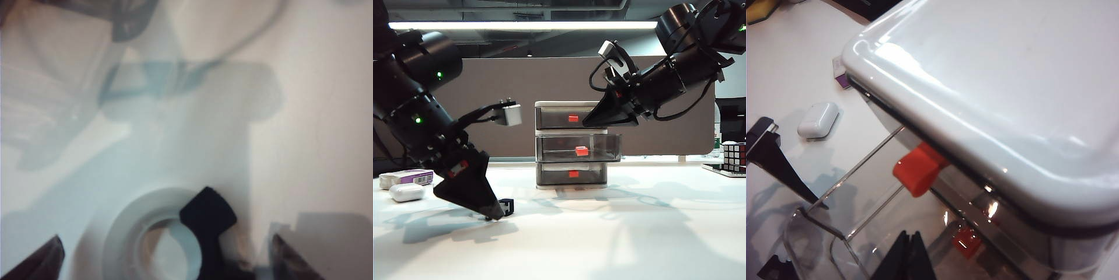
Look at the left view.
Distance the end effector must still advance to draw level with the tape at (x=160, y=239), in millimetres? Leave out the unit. 11
